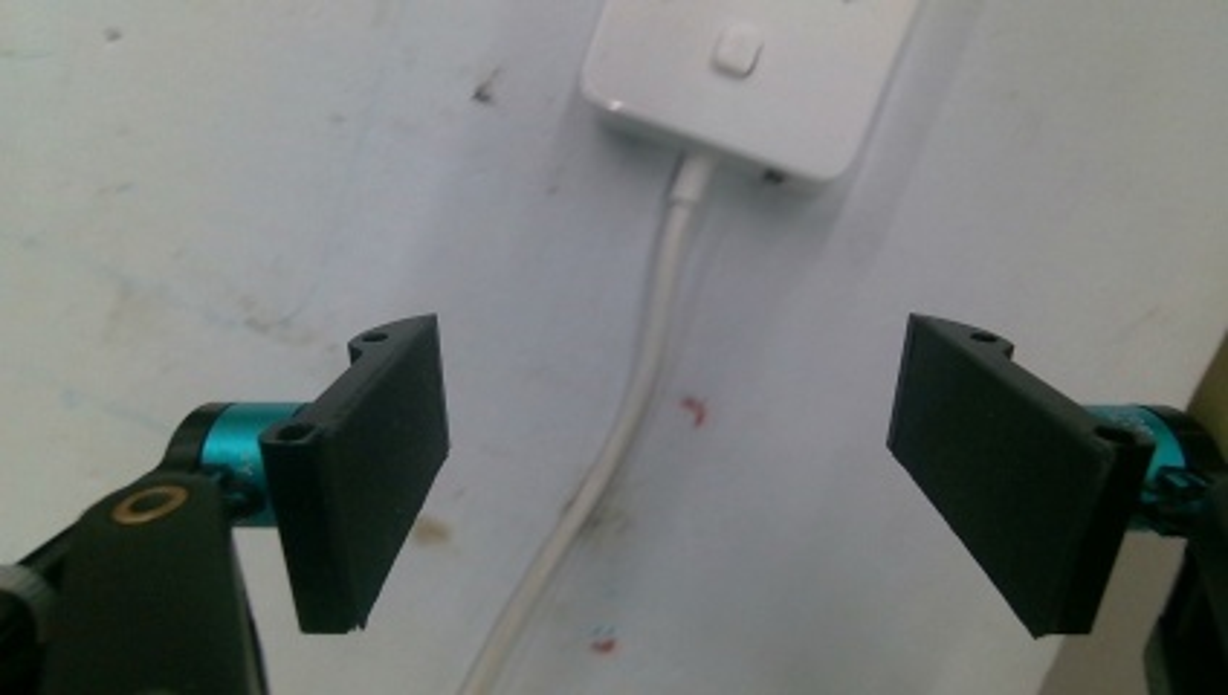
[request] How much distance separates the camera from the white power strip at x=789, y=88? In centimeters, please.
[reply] Roughly 18.3 cm.
